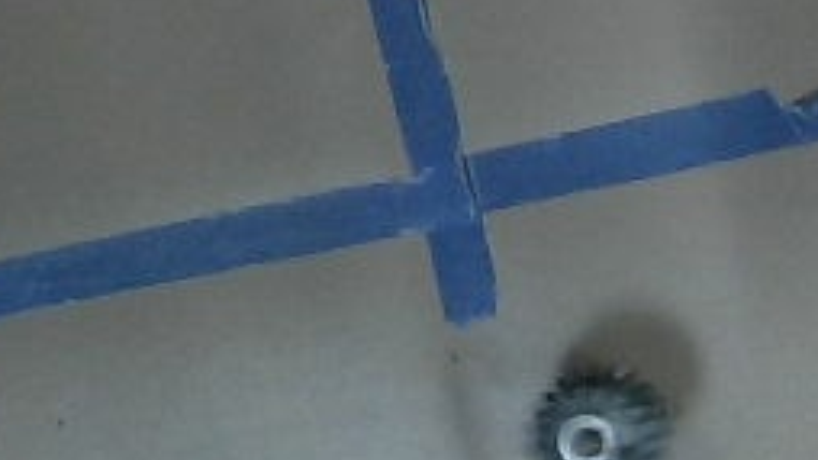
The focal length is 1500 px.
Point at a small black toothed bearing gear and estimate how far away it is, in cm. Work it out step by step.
Position in the image: (603, 419)
Endpoints: (536, 431), (668, 431)
Apparent size = 668 - 536 = 132 px
Actual size ≈ 2.2 cm
Depth = focal length * actual size / apparent size = 1500 * 2.2 / 132 = 25.0 cm
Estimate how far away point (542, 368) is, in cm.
24.9
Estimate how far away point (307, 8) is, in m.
0.244
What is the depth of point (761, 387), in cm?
24.3
